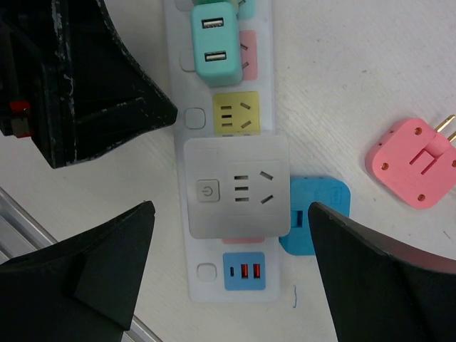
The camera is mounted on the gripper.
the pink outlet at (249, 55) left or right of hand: Right
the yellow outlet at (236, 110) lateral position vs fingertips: 0.4 centimetres right
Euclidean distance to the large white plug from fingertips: 2.1 centimetres
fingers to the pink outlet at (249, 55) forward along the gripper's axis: 11.4 centimetres
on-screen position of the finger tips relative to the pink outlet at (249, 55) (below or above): Below
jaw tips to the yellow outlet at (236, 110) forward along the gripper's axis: 8.8 centimetres
